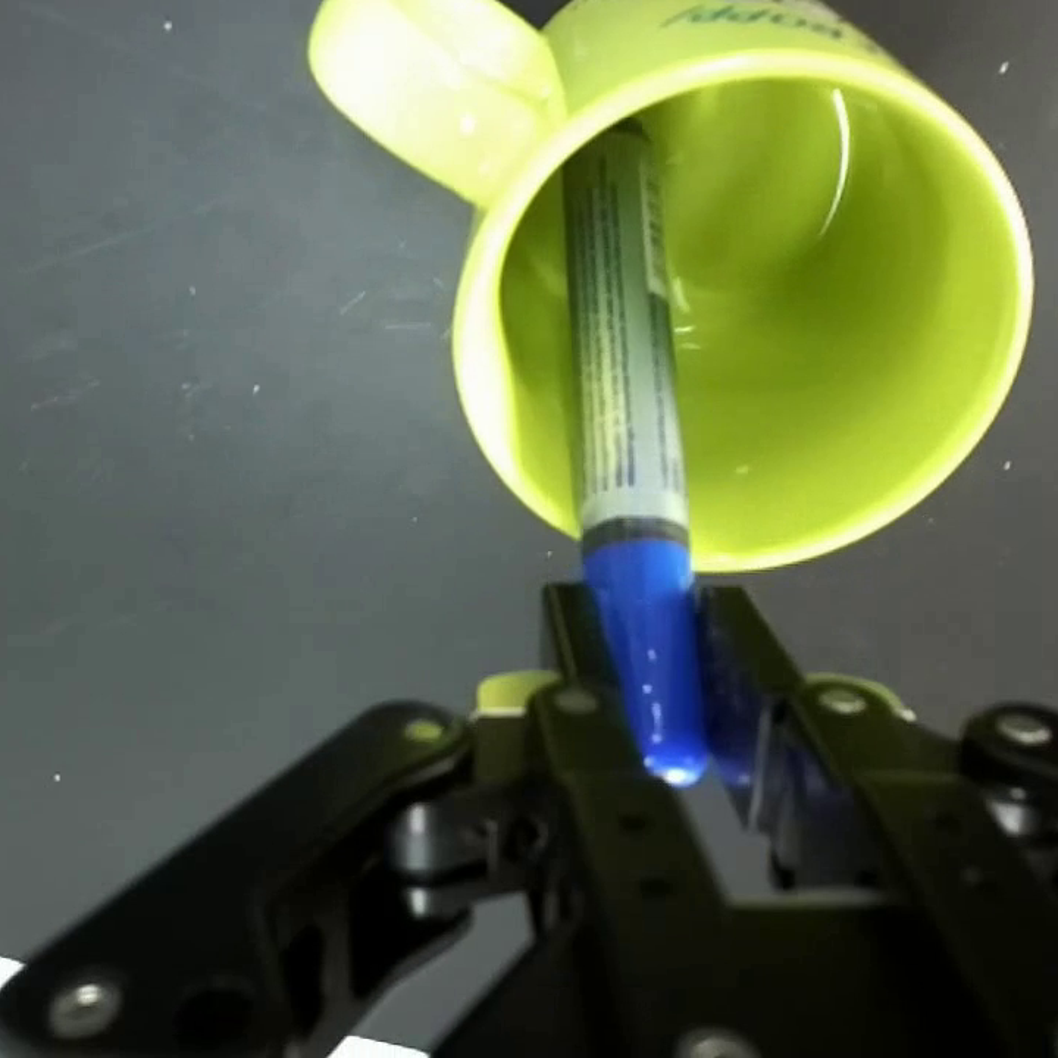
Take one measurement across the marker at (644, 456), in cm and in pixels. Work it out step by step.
Real size ≈ 1.7 cm
Edges: (581, 462), (682, 453)
Size in pixels = √((682 − 581)² + (462 − 453)²) = 101 px
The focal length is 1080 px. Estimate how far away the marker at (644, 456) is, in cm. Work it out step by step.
Depth = focal length × real size ÷ size in pixels = 1080 × 1.7 ÷ 101 = 18.2 cm
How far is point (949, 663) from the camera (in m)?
0.326
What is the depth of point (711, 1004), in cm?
7.3
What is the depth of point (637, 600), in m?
0.166
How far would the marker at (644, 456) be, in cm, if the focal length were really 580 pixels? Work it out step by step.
Depth = focal length × real size ÷ size in pixels = 580 × 1.7 ÷ 101 = 9.8 cm
